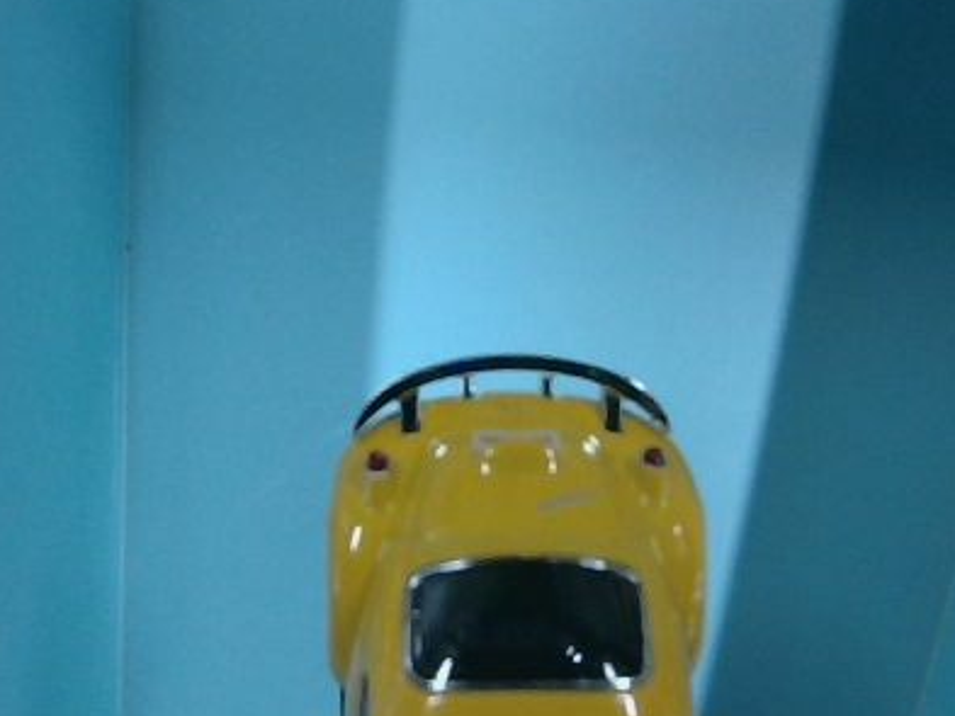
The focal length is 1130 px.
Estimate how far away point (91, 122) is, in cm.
23.4
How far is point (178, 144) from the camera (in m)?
0.257
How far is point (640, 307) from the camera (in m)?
0.272
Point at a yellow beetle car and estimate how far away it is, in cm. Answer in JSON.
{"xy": [521, 549], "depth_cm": 12.5}
